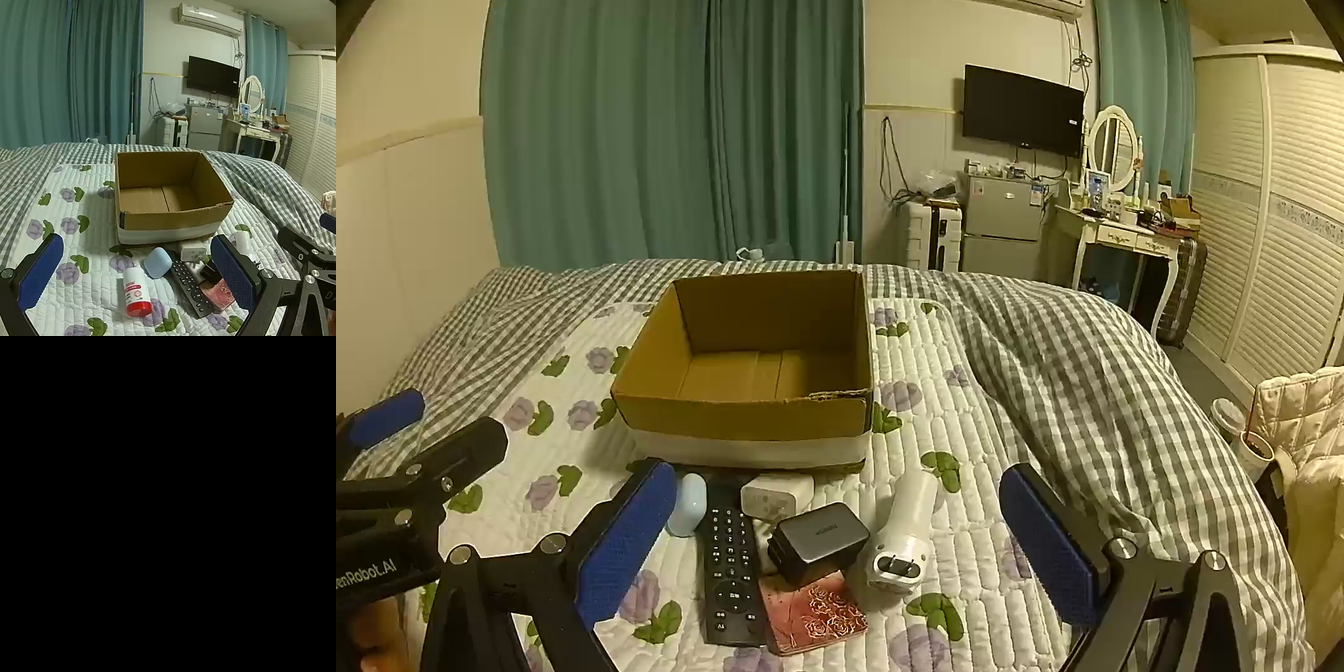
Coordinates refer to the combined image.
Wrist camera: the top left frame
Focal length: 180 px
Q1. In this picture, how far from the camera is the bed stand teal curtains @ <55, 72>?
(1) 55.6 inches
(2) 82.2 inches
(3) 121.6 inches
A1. (1) 55.6 inches

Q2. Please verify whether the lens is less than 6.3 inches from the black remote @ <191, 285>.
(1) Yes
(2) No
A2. (2) No

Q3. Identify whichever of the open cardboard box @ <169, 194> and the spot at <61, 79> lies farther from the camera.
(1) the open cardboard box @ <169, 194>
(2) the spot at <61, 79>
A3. (2) the spot at <61, 79>

